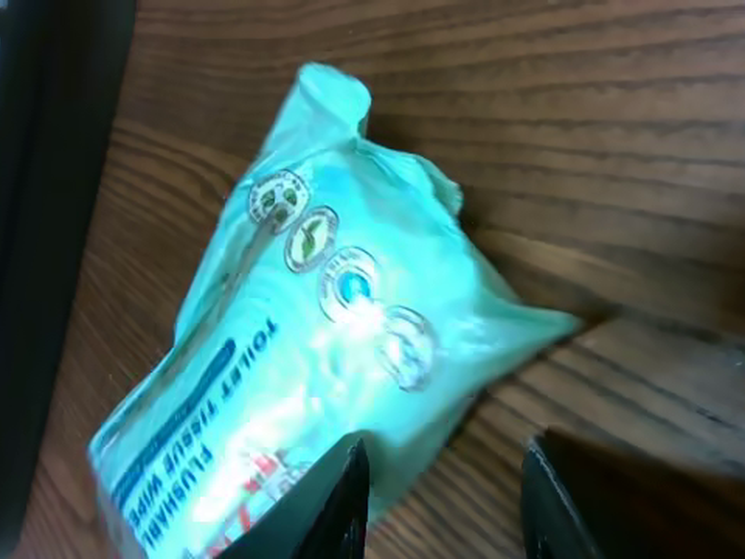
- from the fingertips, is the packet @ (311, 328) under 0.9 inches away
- no
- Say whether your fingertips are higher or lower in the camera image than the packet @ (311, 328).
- lower
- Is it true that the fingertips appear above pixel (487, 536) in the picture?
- yes
